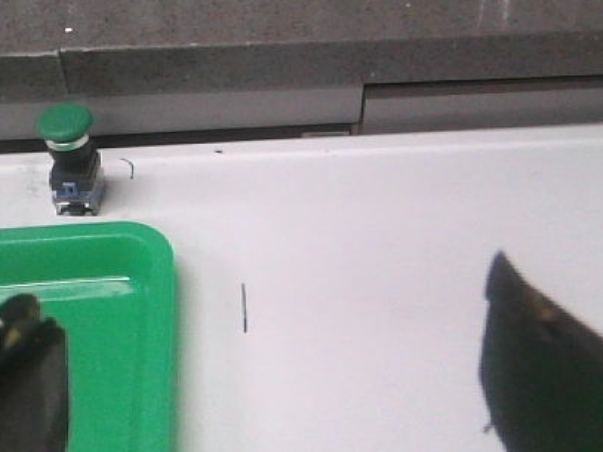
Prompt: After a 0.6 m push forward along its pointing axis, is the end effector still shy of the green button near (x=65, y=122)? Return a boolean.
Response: False

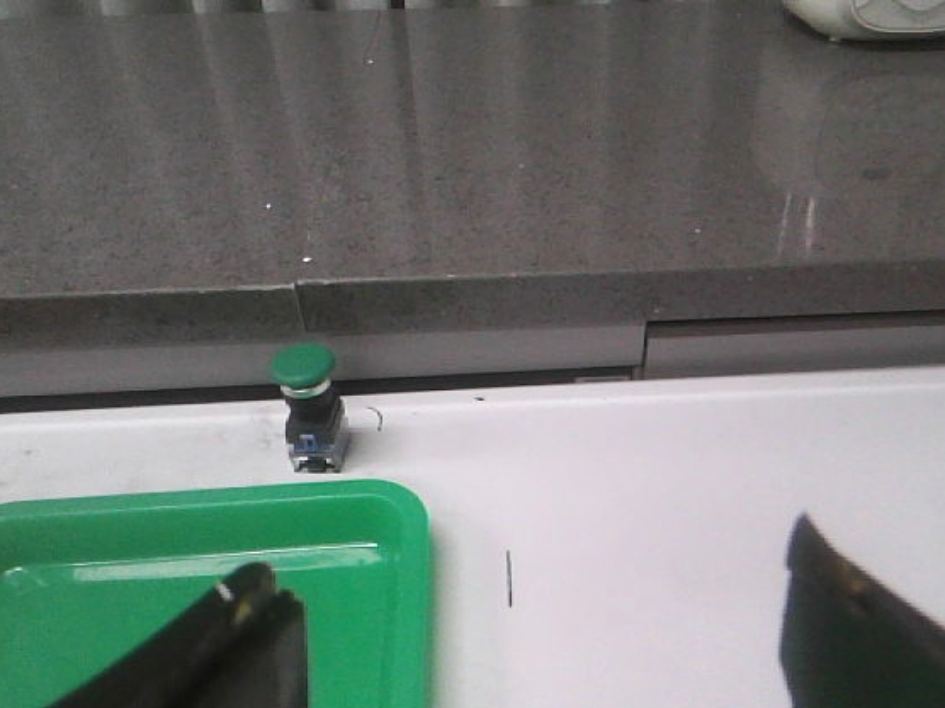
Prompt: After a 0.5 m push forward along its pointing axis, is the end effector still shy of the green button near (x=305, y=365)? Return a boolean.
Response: False

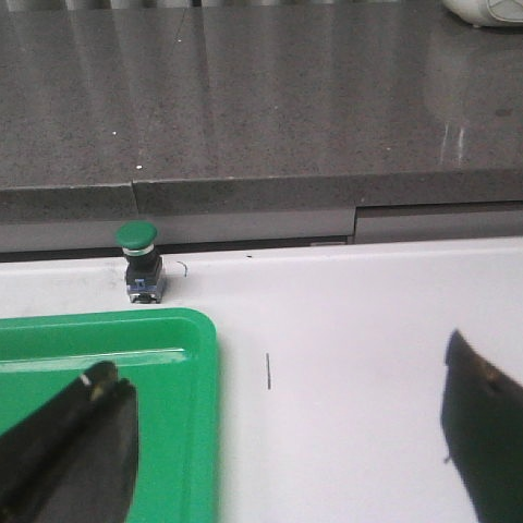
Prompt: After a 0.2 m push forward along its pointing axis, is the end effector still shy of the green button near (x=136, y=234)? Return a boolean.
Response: True

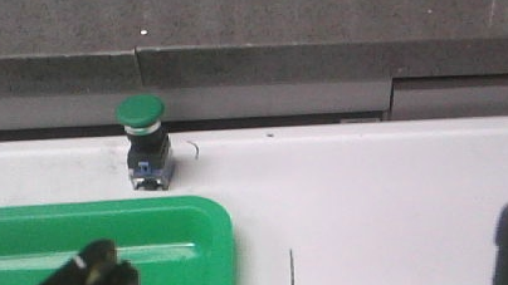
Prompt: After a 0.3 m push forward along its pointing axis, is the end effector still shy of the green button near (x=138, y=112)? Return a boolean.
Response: True

